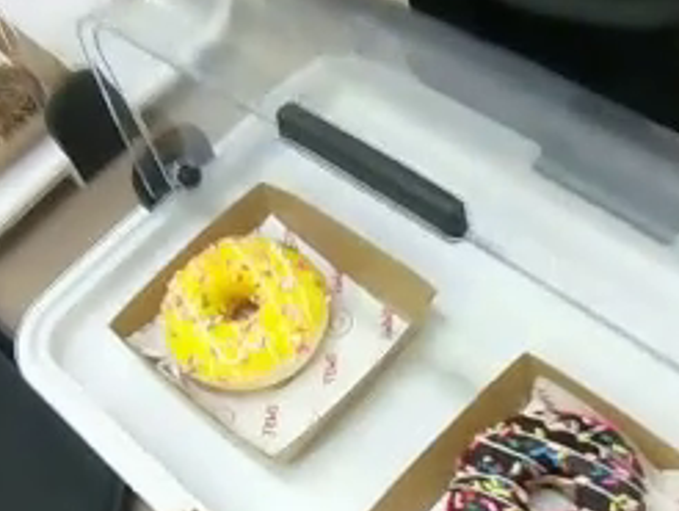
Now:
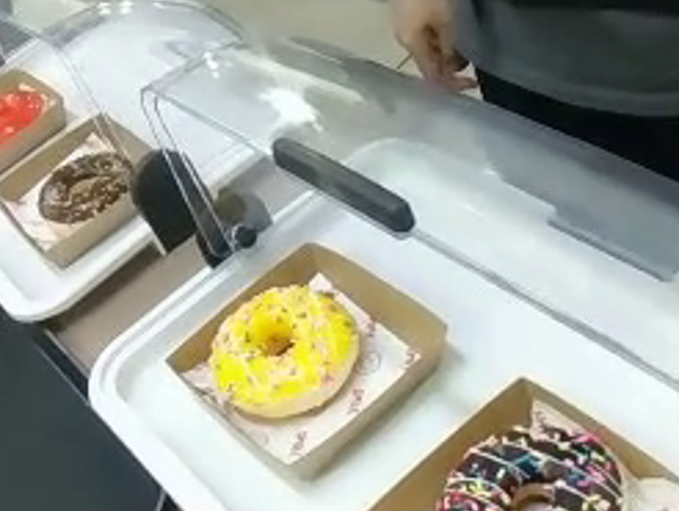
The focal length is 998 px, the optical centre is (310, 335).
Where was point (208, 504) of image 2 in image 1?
[178, 496]
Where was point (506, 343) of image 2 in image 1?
[492, 304]
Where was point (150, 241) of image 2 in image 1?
[67, 173]
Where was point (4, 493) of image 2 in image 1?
out of view
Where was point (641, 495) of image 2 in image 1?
[662, 488]
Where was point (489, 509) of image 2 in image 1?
out of view
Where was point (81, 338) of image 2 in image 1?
out of view
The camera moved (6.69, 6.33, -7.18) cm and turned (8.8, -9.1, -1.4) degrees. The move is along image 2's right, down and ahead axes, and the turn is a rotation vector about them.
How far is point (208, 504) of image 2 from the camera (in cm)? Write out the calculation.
Match in image 1: (178, 496)
Lens distortion: small
With the camera's turn undone = (178, 496) rotated by (-8.8, 9.1, 1.4) degrees = (330, 655)
Disparity in y = 655 - 504 = 151 px
Pixels from centre = 655 - 335 = 320 px
Depth = (focal length * move down - pixels from centre * move ahead) / disparity = (998 * 6.33 - 320 * (-7.18)) / 151 = (6317.34 - (-2297.6)) / 151 = 8614.94 / 151 = 57.1 cm
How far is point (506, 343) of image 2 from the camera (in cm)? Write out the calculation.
Match in image 1: (492, 304)
Lens distortion: small
With the camera's turn undone = (492, 304) rotated by (-8.8, 9.1, 1.4) degrees = (663, 467)
Disparity in x = 663 - 506 = 157 px
Pixels from centre = 663 - 310 = 353 px
Depth = (focal length * move right - pixels from centre * move ahead) / disparity = (998 * 6.69 - 353 * (-7.18)) / 157 = (6676.62 - (-2534.54)) / 157 = 9211.16 / 157 = 58.7 cm
